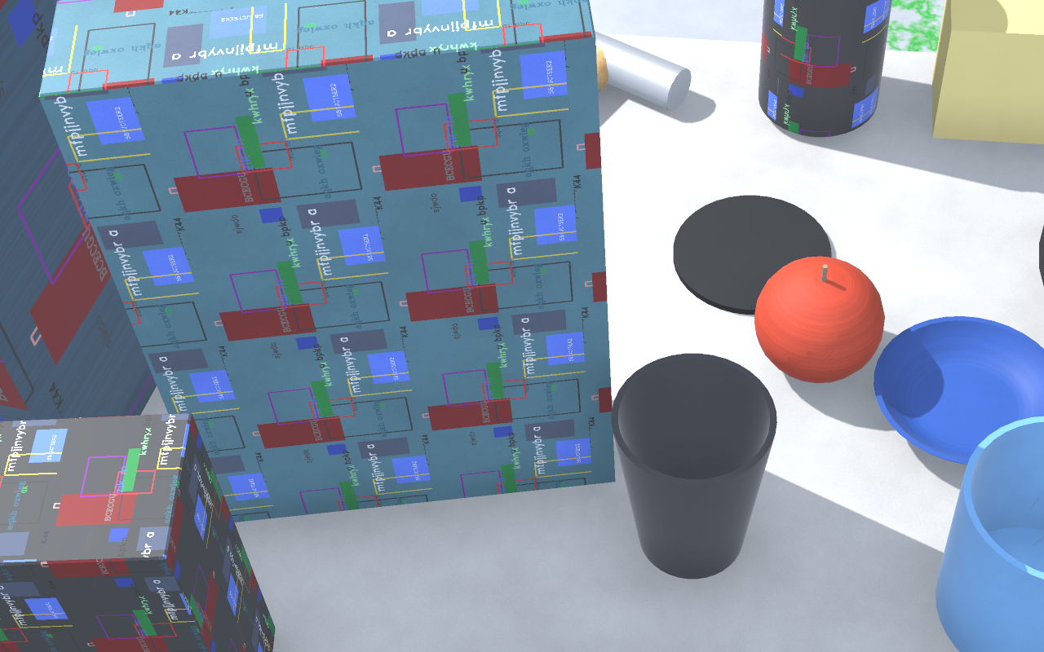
What's the z-distance of the coaster at [743, 248] from the camera?
(A) 0.396 metres
(B) 0.852 metres

B

How far into the scene is the box at [352, 236], counting from the camera?
(A) 0.299 metres
(B) 0.145 metres
(C) 0.616 metres

C

Let me know whether the cup at [692, 441] is farther from the camera than 0.44 metres.
(A) Yes
(B) No

A

Determine whether point [360, 539] is positioned at a distance of less than 0.4 metres from the camera.
(A) No
(B) Yes

A

The bowl at [958, 383] — depth?
(A) 0.781 metres
(B) 1.685 metres
(C) 3.631 metres
(D) 7.828 metres

A

